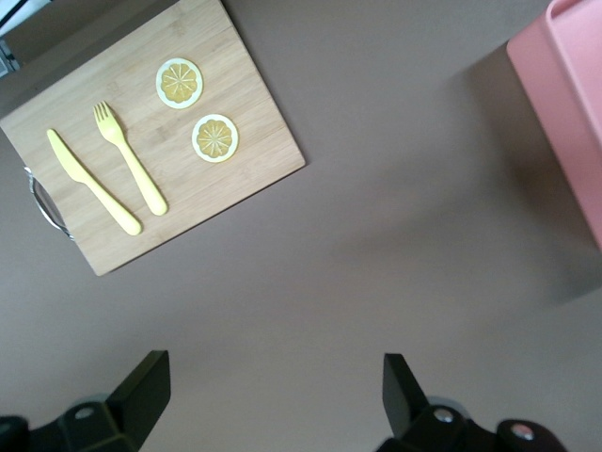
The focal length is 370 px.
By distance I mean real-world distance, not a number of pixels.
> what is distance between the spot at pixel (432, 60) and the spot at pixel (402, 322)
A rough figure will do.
about 0.34 m
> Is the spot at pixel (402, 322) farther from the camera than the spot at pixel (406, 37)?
yep
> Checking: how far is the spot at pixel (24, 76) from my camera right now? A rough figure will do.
about 0.47 m
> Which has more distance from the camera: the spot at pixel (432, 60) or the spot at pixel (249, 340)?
the spot at pixel (249, 340)
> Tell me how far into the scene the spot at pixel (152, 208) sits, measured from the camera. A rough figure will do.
about 0.47 m
